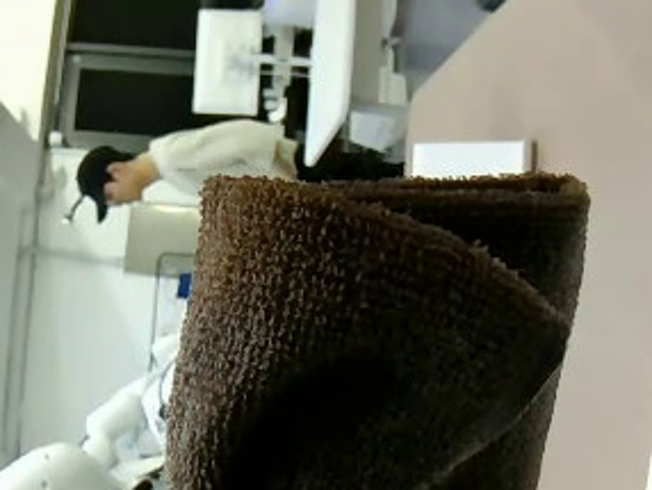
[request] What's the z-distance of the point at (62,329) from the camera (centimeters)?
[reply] 545.7 cm.
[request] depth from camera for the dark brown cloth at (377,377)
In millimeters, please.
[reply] 123 mm.
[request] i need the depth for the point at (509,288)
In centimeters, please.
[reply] 12.3 cm.
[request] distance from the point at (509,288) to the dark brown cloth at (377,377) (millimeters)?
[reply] 24 mm.
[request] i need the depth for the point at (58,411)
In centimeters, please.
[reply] 541.6 cm.
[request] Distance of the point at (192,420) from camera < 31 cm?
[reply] Yep.
